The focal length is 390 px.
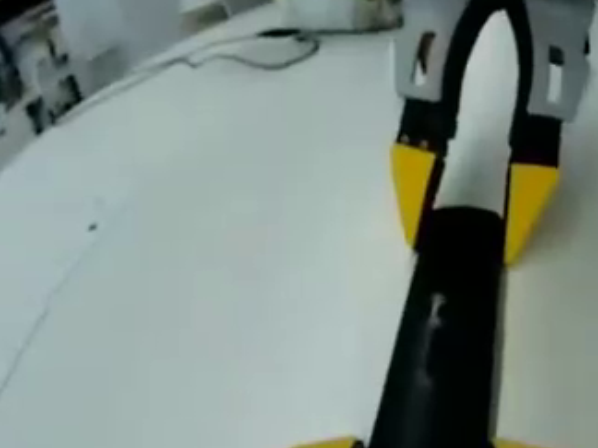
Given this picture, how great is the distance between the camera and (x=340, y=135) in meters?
0.31

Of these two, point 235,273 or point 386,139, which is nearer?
point 235,273

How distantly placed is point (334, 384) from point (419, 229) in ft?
0.26

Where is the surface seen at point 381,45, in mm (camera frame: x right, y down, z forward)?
(103, -260, 519)

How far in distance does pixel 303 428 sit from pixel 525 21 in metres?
0.20

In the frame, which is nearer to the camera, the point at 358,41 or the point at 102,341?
the point at 102,341

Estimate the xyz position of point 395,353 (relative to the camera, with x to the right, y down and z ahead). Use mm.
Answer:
(33, 46, 130)

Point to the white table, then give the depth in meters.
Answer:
(150, 323), 0.209 meters

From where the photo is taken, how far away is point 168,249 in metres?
0.26

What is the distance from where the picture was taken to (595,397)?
107 mm

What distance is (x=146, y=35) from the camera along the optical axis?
95.52 inches

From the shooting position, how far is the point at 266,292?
0.664 ft

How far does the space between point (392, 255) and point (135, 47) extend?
2.93 meters

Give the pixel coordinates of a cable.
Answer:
[261,50]

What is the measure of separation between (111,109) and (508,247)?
2.236 ft

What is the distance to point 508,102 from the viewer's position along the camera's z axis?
12.02 inches

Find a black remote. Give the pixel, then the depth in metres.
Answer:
(436,378), 0.114 metres

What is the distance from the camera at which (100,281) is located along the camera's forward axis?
0.833ft

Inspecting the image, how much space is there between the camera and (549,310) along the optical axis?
0.471 ft

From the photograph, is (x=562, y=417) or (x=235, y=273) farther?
(x=235, y=273)
